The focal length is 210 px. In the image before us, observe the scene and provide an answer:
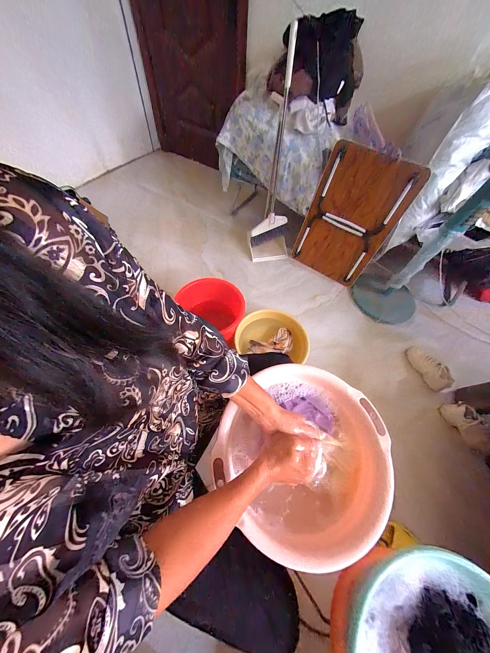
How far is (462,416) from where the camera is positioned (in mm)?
1017

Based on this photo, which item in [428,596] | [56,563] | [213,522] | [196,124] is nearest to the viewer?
[56,563]

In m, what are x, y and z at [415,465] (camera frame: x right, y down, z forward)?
(0.792, 0.645, 0.978)

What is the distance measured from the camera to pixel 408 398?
1.148 metres

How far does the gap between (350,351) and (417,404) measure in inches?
16.68

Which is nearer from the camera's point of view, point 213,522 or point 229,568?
point 213,522

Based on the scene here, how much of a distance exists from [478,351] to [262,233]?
57.47 inches

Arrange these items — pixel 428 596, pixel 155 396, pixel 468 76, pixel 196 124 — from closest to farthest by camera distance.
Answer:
pixel 155 396
pixel 428 596
pixel 468 76
pixel 196 124

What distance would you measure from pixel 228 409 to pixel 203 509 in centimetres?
18.4

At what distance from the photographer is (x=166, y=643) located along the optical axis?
0.696m

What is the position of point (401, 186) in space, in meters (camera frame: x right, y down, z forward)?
(0.806, -0.720, 1.087)

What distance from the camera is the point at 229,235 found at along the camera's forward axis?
1471 millimetres

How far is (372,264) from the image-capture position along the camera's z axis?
1.342m

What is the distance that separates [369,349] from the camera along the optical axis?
129.1 cm

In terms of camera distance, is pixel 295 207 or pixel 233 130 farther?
pixel 295 207

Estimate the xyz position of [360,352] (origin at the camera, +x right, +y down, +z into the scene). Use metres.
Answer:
(0.693, 0.156, 1.262)

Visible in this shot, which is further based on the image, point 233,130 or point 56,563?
point 233,130

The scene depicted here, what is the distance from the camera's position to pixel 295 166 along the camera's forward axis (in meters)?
1.138

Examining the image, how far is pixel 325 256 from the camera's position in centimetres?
144.0

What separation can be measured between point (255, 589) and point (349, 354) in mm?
1067

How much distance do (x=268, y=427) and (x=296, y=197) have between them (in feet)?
4.346

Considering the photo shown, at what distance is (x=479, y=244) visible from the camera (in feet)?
3.515

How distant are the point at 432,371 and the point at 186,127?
7.750 feet
